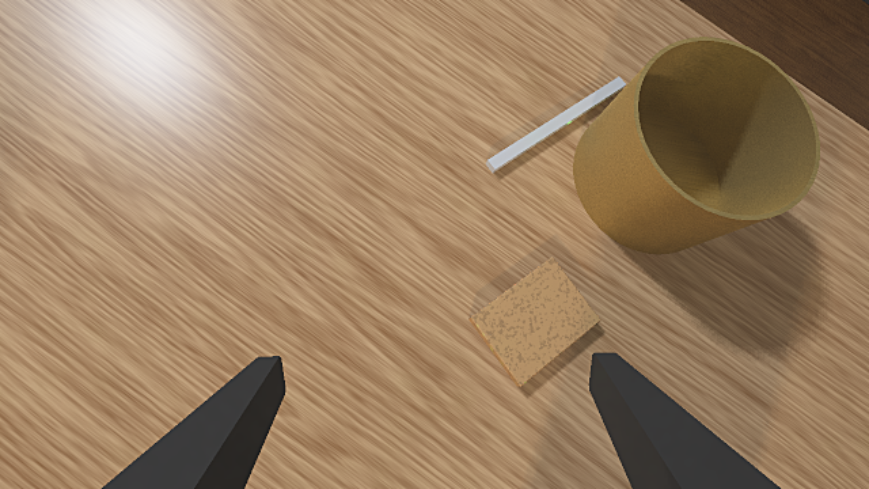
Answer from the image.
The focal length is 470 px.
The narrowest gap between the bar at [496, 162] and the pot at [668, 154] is 9 mm.
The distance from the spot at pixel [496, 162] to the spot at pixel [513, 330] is 115 mm.
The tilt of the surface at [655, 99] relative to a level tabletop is 90 degrees.
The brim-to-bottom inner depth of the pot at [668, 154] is 78 mm.
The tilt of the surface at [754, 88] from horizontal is 90 degrees.
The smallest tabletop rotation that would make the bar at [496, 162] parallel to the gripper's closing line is 35 degrees.
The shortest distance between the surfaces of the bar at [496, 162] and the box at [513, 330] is 71 mm.
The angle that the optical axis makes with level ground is 73 degrees.
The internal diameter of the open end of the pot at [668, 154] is 109 mm.
